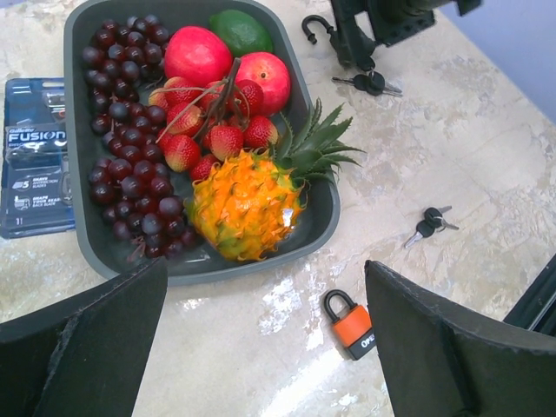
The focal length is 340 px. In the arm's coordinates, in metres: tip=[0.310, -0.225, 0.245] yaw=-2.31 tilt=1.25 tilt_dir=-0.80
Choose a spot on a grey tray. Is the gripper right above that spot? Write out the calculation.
Grey tray: at (201, 265)
Where the gripper would land: (235, 318)
Offset right in the picture ≈ -0.039 m
Offset up in the picture ≈ 0.053 m
Picture right, in the arm's axes = (cos(yaw), sin(yaw)) = (cos(-2.31), sin(-2.31)) = (-0.674, -0.739)
Picture up, in the arm's axes = (-sin(yaw), cos(yaw)) = (0.739, -0.674)
Move = offset right × picture right + offset up × picture up = -0.039 × (-0.674, -0.739) + 0.053 × (0.739, -0.674) = (0.065, -0.007) m
Target = tip + move = (0.310, -0.225) + (0.065, -0.007) = (0.375, -0.232) m
Length of the move = √(0.065² + (-0.007)²) = 0.065 m
Lined up (within 0.02 m)? 0.065 ≥ 0.02, so no
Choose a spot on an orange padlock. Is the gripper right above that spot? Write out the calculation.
Orange padlock: at (354, 332)
Where the gripper would land: (235, 318)
Offset right in the picture ≈ 0.125 m
Offset up in the picture ≈ -0.015 m
Picture right, in the arm's axes = (cos(yaw), sin(yaw)) = (cos(-2.31), sin(-2.31)) = (-0.674, -0.739)
Picture up, in the arm's axes = (-sin(yaw), cos(yaw)) = (0.739, -0.674)
Move = offset right × picture right + offset up × picture up = 0.125 × (-0.674, -0.739) + (-0.015) × (0.739, -0.674) = (-0.095, -0.082) m
Target = tip + move = (0.310, -0.225) + (-0.095, -0.082) = (0.215, -0.307) m
Length of the move = √((-0.095)² + (-0.082)²) = 0.125 m
Lined up (within 0.02 m)? 0.125 ≥ 0.02, so no
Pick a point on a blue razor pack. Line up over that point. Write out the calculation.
Blue razor pack: at (36, 200)
Where the gripper would land: (235, 318)
Offset right in the picture ≈ -0.216 m
Offset up in the picture ≈ 0.115 m
Picture right, in the arm's axes = (cos(yaw), sin(yaw)) = (cos(-2.31), sin(-2.31)) = (-0.674, -0.739)
Picture up, in the arm's axes = (-sin(yaw), cos(yaw)) = (0.739, -0.674)
Move = offset right × picture right + offset up × picture up = -0.216 × (-0.674, -0.739) + 0.115 × (0.739, -0.674) = (0.231, 0.082) m
Target = tip + move = (0.310, -0.225) + (0.231, 0.082) = (0.541, -0.143) m
Length of the move = √(0.231² + 0.082²) = 0.245 m
Lined up before the move (within 0.02 m)? 0.245 ≥ 0.02, so no
